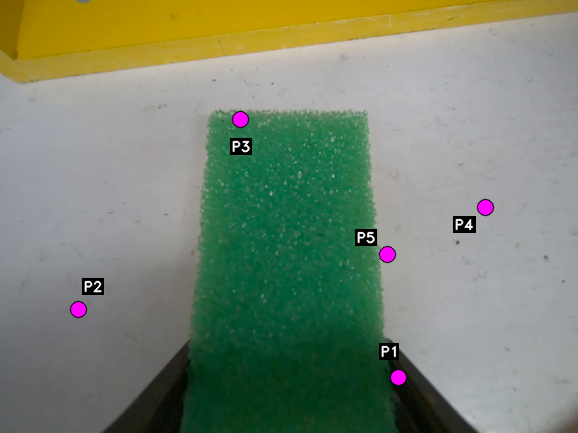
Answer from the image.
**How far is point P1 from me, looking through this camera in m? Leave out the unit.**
0.079

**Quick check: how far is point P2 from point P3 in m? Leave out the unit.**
0.101

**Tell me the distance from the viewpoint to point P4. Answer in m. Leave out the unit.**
0.115

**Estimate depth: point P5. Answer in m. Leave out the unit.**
0.110

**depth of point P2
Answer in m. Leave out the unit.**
0.103

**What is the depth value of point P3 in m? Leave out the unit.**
0.102

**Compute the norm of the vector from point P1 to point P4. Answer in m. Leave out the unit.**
0.086

